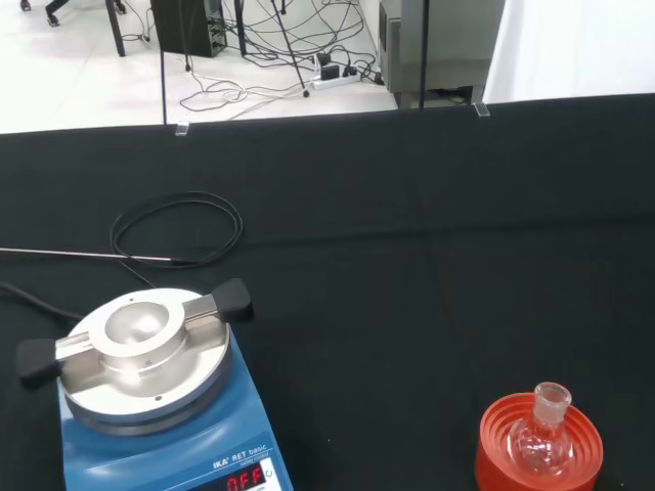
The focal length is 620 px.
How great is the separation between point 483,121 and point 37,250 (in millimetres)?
692

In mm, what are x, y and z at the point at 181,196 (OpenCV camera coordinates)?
(-207, -69, 872)

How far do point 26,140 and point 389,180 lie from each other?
0.585 meters

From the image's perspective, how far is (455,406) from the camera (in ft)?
1.931

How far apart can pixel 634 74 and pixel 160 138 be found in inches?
40.31

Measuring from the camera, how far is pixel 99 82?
276.4 centimetres

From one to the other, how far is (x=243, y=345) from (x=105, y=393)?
0.595 ft

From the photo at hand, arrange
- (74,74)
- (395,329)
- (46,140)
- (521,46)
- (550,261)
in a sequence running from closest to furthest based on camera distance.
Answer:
(395,329), (550,261), (46,140), (521,46), (74,74)

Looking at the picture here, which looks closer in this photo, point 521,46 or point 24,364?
point 24,364

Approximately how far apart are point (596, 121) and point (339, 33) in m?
2.389

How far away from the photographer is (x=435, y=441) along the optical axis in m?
0.560

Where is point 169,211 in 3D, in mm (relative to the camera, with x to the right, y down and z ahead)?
(-218, -48, 848)

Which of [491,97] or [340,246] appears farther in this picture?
[491,97]

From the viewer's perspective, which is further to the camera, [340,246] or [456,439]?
[340,246]

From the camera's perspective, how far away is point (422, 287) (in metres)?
0.717

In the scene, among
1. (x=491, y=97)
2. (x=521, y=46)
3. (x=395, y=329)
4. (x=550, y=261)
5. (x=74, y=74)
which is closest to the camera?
(x=395, y=329)

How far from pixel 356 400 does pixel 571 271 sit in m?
0.313

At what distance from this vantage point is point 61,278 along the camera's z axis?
29.31 inches

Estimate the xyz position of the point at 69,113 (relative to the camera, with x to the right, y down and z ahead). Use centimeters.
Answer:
(-105.4, -54.0, 254.5)

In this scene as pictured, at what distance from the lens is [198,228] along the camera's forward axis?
816mm

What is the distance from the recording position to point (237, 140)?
39.05 inches

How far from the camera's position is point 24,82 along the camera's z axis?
2.779m

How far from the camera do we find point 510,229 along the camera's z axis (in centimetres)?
79.8
